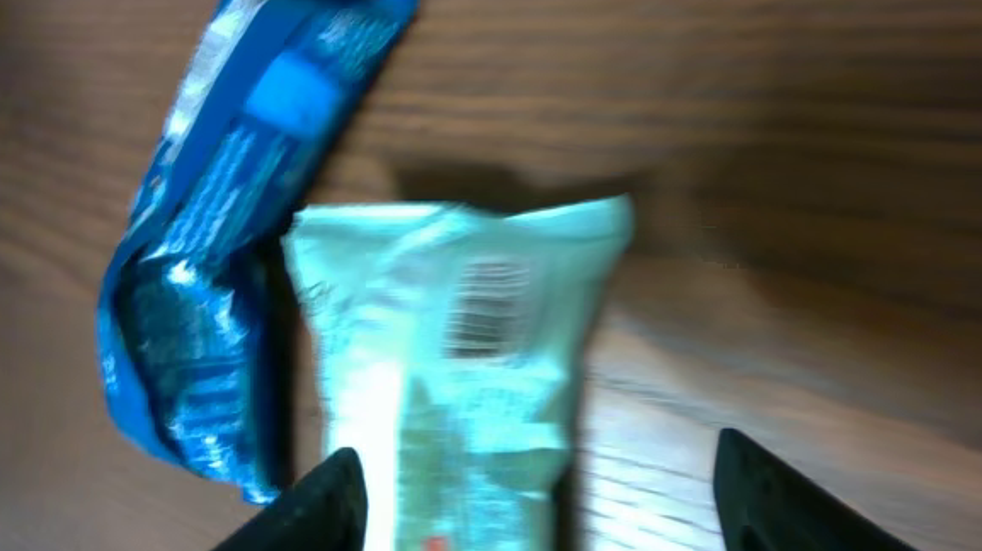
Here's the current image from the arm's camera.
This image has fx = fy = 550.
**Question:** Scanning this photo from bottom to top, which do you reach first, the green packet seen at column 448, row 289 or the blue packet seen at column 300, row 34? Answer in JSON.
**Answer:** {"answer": "the green packet"}

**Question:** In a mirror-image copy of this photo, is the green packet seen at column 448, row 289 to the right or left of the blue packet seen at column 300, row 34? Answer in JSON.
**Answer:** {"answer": "left"}

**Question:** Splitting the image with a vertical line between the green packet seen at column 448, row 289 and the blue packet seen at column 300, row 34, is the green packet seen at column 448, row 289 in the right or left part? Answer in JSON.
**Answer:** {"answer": "right"}

